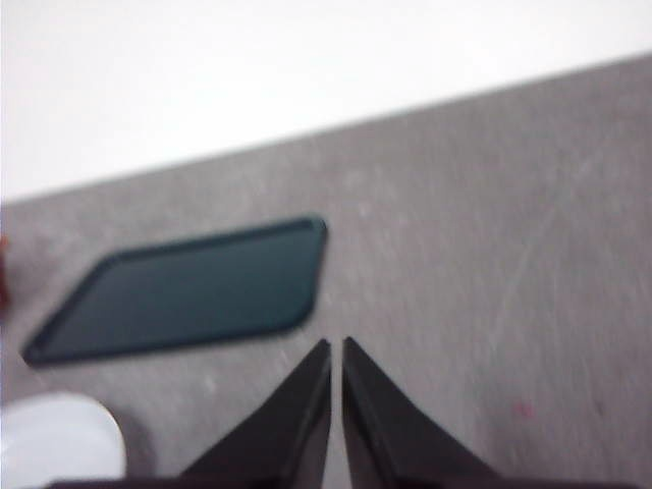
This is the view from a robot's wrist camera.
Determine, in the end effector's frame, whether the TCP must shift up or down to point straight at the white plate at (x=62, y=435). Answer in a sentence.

In the tool frame, the vertical direction toward the white plate at (x=62, y=435) is down.

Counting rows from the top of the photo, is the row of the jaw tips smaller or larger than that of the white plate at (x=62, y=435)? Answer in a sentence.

The row number is smaller for the jaw tips.

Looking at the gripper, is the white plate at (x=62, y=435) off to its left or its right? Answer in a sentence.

Horizontally, the white plate at (x=62, y=435) is offset from the gripper to the left.

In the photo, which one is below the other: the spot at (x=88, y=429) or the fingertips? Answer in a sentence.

The spot at (x=88, y=429) appears below the fingertips in the photo.

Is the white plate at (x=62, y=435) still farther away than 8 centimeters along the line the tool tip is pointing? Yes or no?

yes

